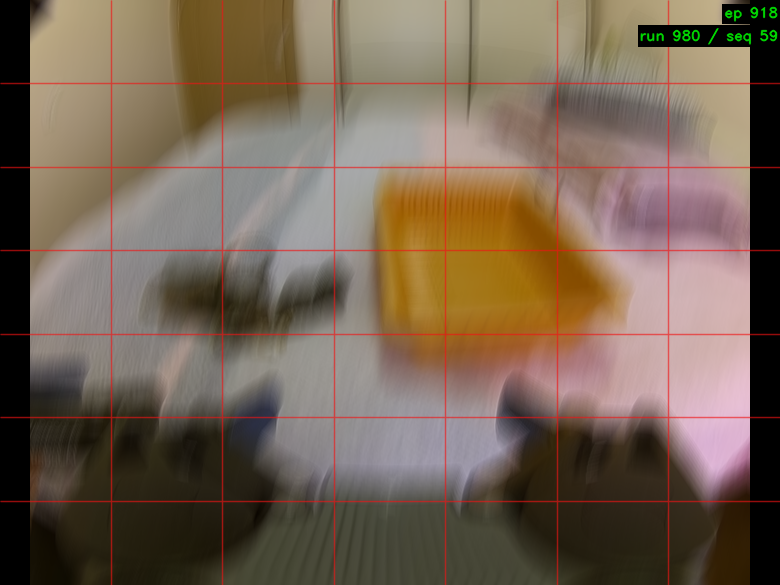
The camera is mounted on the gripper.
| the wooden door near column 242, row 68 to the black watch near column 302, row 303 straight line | 230.5 centimetres |
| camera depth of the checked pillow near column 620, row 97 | 46.8 centimetres |
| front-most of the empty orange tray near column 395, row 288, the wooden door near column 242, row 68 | the empty orange tray |
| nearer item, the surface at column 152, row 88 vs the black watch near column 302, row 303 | the black watch near column 302, row 303 |
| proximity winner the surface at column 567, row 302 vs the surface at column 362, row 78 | the surface at column 567, row 302 |
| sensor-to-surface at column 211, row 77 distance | 168.1 centimetres |
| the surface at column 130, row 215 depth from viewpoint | 52.8 centimetres |
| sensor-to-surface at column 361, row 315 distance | 32.2 centimetres |
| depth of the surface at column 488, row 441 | 20.6 centimetres |
